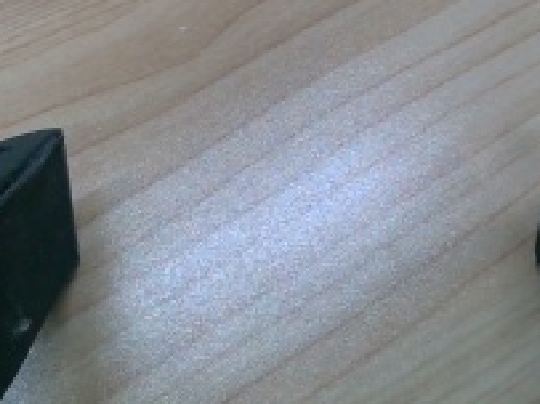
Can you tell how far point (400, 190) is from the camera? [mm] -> 108 millimetres
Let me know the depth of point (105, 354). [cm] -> 9.6 centimetres
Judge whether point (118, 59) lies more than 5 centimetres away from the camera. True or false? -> True
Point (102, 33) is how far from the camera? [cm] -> 12.0 centimetres
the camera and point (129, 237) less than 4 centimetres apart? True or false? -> False
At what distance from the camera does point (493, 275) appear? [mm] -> 102 millimetres
